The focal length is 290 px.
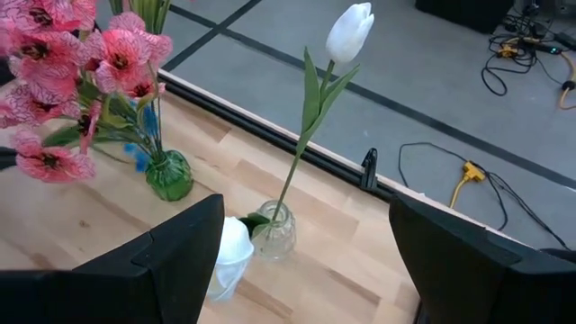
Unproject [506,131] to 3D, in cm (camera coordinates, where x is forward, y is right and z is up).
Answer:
(169.3, 129.1, 15.8)

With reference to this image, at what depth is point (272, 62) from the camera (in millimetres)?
1907

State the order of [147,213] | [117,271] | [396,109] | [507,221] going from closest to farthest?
[117,271], [147,213], [507,221], [396,109]

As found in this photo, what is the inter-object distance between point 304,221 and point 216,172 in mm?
172

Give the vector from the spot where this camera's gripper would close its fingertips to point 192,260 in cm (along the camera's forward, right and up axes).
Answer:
(-3.2, -3.5, -0.8)

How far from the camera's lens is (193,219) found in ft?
0.27

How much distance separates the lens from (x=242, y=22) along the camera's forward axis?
83.66 inches

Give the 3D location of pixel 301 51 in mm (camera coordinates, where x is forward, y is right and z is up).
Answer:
(1980, 108, 727)

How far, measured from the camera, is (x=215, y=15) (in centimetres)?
216.4

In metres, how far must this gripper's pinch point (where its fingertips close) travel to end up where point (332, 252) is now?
0.35

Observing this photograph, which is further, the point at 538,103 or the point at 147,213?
the point at 538,103

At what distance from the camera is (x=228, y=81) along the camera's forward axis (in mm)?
1802

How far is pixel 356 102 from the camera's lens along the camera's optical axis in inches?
69.95

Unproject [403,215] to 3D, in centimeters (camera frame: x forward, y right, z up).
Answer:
(9.6, 3.9, -1.9)

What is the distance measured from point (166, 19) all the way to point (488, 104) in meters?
2.26

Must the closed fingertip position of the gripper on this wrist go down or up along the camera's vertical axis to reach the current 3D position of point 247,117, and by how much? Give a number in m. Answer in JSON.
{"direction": "up", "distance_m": 0.096}

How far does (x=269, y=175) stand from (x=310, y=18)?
2.01 meters

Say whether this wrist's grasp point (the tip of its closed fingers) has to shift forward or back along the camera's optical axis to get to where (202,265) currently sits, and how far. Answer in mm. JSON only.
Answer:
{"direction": "back", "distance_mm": 26}

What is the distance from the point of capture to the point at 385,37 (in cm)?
212.0

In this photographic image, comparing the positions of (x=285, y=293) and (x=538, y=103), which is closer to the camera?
(x=285, y=293)

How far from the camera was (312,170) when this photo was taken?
20.04 inches

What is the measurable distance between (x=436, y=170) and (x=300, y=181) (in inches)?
50.93

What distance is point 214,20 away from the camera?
7.012 ft

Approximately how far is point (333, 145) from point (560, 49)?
6.284 ft

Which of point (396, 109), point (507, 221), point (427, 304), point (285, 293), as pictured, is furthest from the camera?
point (396, 109)

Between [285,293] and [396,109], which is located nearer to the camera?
[285,293]

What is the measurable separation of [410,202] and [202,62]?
6.508ft
